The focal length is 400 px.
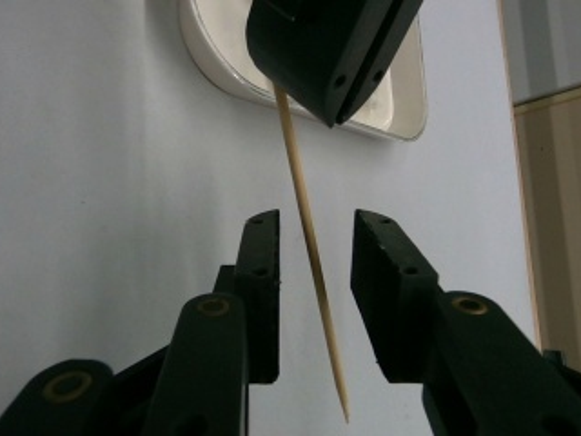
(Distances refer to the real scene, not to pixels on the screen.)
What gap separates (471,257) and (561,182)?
108.3 cm

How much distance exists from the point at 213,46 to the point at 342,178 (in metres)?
0.091

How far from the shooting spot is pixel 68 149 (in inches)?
4.12

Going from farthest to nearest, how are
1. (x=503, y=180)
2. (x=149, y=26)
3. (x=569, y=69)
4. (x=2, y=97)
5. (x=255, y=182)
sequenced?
(x=569, y=69)
(x=503, y=180)
(x=255, y=182)
(x=149, y=26)
(x=2, y=97)

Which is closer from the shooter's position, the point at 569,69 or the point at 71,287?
the point at 71,287

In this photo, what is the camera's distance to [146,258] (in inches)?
4.57

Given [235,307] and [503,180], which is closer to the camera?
[235,307]

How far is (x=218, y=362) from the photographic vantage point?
52mm

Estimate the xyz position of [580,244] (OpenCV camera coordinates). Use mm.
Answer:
(818, 74, 1120)

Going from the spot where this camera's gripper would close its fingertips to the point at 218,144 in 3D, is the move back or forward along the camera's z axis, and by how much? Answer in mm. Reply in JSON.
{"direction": "forward", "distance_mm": 28}

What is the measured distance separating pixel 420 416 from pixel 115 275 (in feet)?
0.598

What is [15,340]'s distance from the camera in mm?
91

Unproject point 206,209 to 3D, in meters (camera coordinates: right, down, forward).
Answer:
(-0.029, -0.003, 0.133)

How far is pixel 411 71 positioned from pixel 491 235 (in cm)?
16.7

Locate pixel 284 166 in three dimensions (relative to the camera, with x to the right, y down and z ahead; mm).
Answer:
(-3, -21, 162)

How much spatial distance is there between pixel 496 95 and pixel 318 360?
12.91 inches

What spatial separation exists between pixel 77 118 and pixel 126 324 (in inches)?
2.31

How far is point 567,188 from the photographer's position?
1133 mm

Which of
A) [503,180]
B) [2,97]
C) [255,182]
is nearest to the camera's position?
[2,97]

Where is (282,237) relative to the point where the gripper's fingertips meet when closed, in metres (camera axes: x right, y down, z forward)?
(-0.010, 0.001, 0.044)

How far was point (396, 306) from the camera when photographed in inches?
2.74

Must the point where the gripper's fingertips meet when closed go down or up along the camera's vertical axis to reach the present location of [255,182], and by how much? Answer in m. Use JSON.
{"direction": "up", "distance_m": 0.020}

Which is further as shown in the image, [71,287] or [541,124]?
[541,124]

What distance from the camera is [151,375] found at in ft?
0.196

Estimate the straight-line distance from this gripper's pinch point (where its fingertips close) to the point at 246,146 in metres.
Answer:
0.055

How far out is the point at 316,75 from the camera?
0.069 m

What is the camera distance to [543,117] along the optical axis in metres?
1.149
